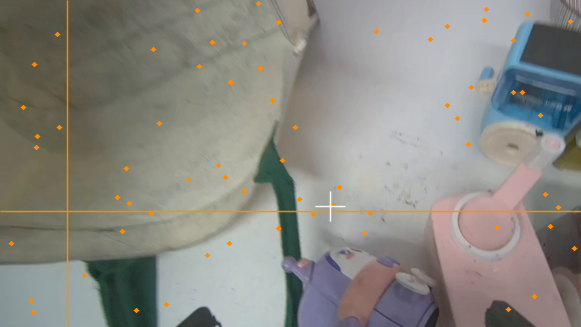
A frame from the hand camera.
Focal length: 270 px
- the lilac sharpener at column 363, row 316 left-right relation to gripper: right
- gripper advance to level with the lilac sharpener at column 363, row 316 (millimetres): 23
